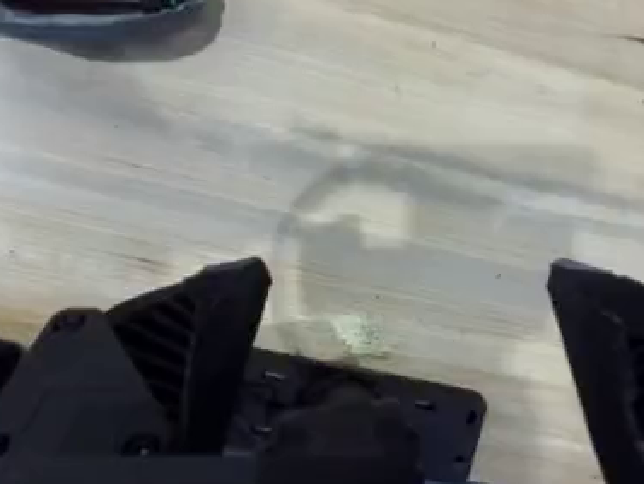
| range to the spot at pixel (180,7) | 0.379 m. |
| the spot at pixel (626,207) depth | 0.434 m. |
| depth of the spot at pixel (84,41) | 0.425 m. |
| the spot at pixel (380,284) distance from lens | 0.444 m. |
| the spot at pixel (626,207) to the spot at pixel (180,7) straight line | 0.330 m. |
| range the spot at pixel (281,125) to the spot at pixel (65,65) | 0.141 m. |
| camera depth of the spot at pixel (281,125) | 0.430 m. |
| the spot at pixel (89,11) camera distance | 0.386 m. |
